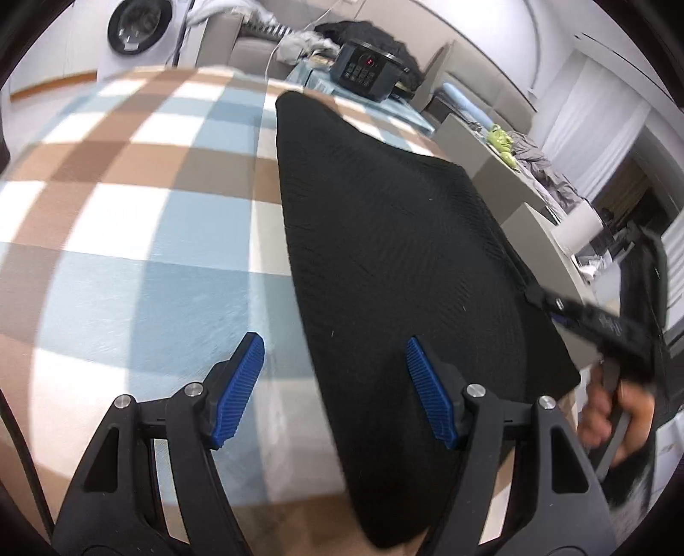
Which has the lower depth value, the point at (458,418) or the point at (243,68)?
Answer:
the point at (458,418)
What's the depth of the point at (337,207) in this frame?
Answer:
roughly 19 cm
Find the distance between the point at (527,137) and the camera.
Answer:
roughly 218 cm
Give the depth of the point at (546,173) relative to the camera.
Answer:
roughly 202 cm
